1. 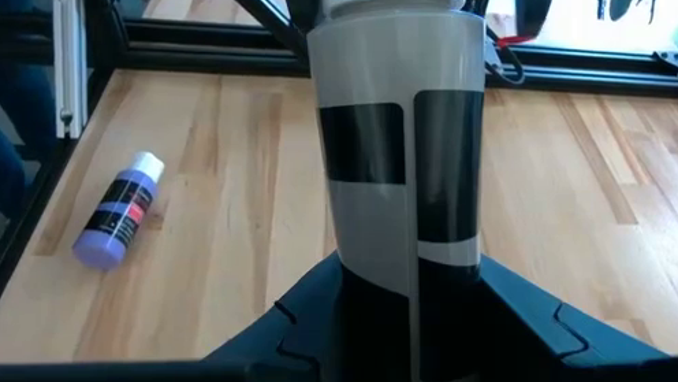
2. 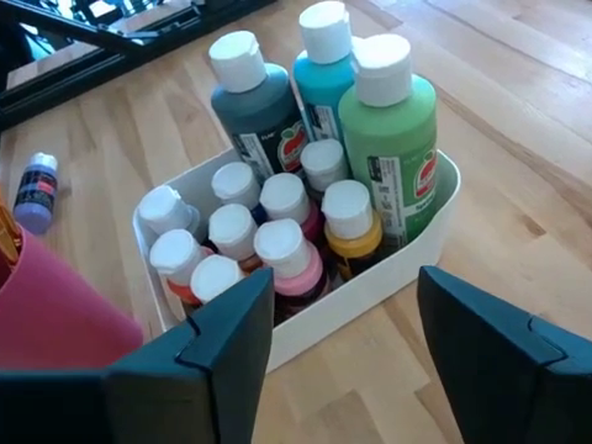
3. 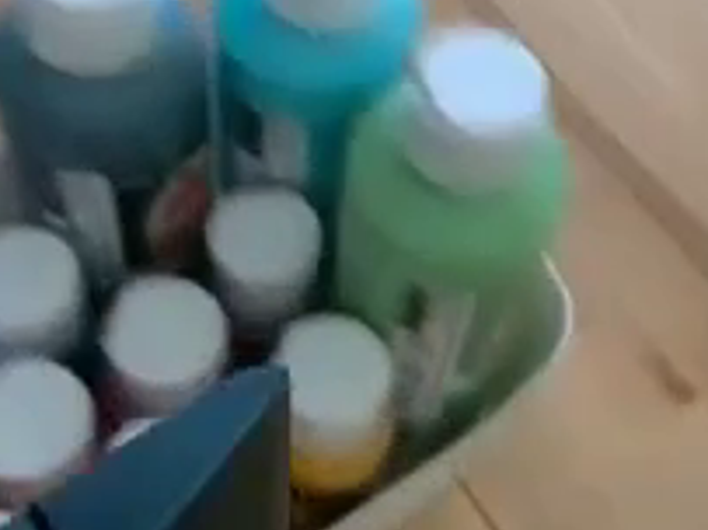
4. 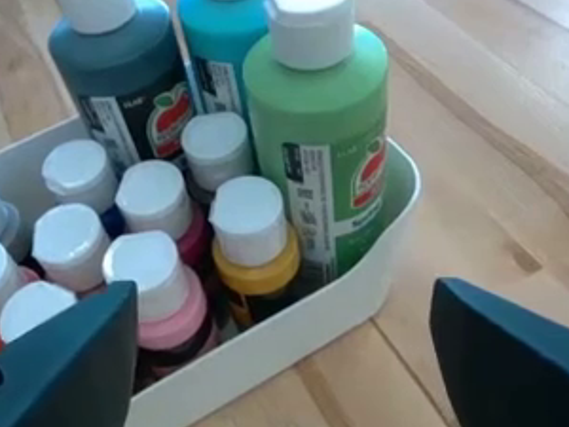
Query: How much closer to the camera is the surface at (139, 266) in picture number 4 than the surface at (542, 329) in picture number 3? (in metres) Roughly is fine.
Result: 0.09 m
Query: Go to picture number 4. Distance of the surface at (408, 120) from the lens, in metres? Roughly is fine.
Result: ~0.38 m
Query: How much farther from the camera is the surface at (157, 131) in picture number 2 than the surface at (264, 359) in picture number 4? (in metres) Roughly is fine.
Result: 0.22 m
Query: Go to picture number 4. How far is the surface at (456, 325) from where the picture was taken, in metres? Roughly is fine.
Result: ~0.10 m
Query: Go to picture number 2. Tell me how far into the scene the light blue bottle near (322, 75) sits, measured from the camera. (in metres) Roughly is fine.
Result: ~0.23 m
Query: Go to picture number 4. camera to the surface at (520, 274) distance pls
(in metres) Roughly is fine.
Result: ~0.31 m
